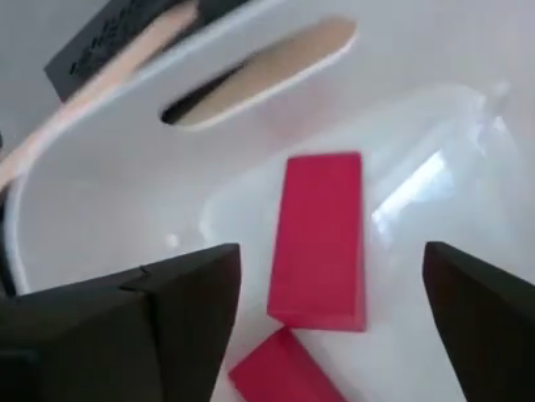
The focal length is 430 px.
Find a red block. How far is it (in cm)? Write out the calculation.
Location: (315, 297)
Opposite edges: (316, 156), (316, 328)
Apparent size = 328 - 156 = 172 px
True size: about 6.3 cm
Distance = focal length * true size / apparent size = 430 * 6.3 / 172 = 15.8 cm
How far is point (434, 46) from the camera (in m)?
0.122
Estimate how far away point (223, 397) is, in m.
0.159
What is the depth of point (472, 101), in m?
0.148
